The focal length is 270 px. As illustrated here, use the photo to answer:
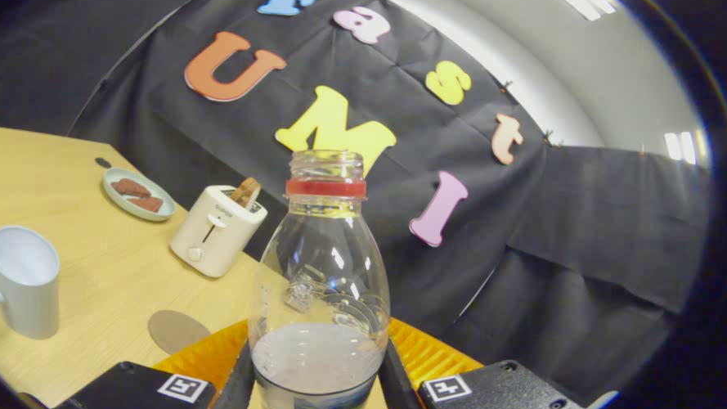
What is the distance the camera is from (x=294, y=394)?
8.0cm

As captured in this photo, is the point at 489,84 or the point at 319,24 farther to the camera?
the point at 489,84

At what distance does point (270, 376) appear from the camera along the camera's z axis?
82mm

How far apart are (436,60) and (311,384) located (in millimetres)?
1251

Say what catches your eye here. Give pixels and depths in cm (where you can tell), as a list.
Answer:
- cup [23,281]
- coaster [177,330]: 21.3 cm
- tabletop [114,278]: 20.3 cm
- bottle [319,302]: 8.9 cm

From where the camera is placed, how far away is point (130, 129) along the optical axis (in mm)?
588

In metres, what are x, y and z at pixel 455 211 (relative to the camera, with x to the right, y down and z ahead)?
(0.348, 0.027, 0.974)

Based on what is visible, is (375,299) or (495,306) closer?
(375,299)

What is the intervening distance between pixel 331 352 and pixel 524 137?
4.666ft

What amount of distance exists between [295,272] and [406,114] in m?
0.934

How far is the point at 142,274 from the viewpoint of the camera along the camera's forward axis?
0.257 m

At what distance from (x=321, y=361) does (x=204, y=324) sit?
272mm

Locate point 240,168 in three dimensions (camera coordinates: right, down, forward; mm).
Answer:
(-357, -126, 719)

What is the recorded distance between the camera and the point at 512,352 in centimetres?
70.3

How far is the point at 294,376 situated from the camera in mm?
81

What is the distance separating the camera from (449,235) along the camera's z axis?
965 mm

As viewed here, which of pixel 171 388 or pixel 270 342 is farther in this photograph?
pixel 270 342

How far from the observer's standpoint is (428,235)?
93.3 centimetres
